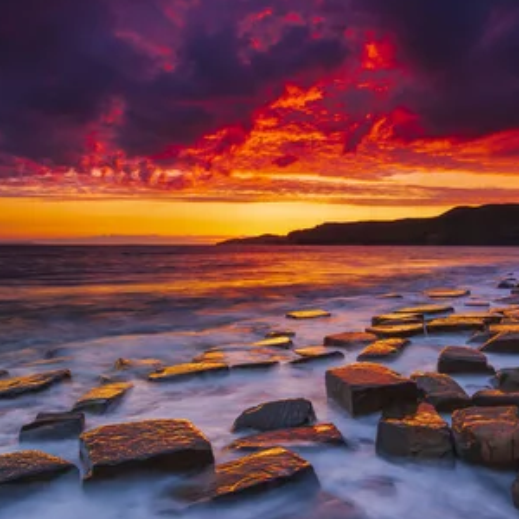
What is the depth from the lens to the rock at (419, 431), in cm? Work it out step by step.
Edge pixels: (375, 439), (452, 439)
Actual size across the view ≈ 32.5 cm
Apparent size = 452 - 375 = 77 px
Focal length ≈ 480 px
Depth = focal length × actual size / apparent size = 480 × 32.5 / 77 = 202.6 cm
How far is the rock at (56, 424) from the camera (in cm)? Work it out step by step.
Edge pixels: (20, 428), (85, 424)
Actual size across the view ≈ 32.7 cm
Apparent size = √((85 - 20)² + (428 - 424)²) = 65 px
Depth = focal length × actual size / apparent size = 480 × 32.7 / 65 = 241.5 cm
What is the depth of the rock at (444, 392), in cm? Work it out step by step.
Edge pixels: (410, 376), (471, 403)
Actual size across the view ≈ 34.5 cm
Apparent size = √((471 - 410)² + (403 - 376)²) = 67 px
Depth = focal length × actual size / apparent size = 480 × 34.5 / 67 = 247.2 cm
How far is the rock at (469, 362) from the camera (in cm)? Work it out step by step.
Edge pixels: (436, 368), (493, 368)
Actual size across the view ≈ 36.8 cm
Apparent size = 493 - 436 = 57 px
Depth = focal length × actual size / apparent size = 480 × 36.8 / 57 = 309.9 cm
